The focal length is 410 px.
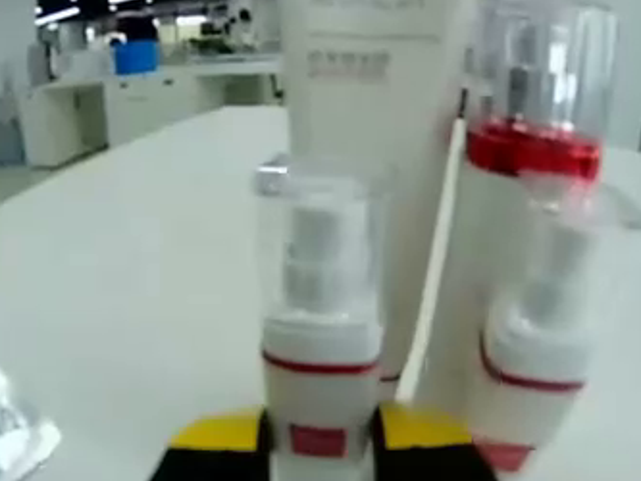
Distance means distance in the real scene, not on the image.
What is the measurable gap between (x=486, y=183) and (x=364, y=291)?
1.56 inches

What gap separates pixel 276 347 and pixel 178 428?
0.345 feet

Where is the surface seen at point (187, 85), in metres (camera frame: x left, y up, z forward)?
(0.843, 0.979, 2.327)

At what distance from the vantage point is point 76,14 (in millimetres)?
4190

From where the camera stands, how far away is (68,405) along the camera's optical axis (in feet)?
0.52

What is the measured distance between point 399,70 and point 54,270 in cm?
29.2

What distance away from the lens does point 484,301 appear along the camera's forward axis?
0.09 m

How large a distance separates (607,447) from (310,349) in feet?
0.54

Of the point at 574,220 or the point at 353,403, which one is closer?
the point at 574,220

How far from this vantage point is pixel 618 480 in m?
0.12

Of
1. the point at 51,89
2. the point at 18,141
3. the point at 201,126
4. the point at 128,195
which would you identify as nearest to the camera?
the point at 128,195

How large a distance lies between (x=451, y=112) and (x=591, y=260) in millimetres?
55

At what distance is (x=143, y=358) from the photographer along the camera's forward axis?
0.639ft

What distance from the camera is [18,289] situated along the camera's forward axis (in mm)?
238

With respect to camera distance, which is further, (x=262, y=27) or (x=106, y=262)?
(x=262, y=27)

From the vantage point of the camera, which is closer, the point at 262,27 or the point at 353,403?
the point at 353,403

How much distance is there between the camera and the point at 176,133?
0.67m

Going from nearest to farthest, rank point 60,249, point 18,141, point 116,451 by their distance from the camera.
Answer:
point 116,451 < point 60,249 < point 18,141

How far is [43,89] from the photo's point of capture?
2668 mm

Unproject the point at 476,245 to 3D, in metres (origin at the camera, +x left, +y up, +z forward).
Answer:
(-0.039, -0.001, 0.095)

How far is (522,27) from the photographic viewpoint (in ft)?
0.26

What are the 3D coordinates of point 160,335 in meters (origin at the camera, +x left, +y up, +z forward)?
(0.091, -0.055, 0.213)

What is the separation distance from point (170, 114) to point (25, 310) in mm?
2517
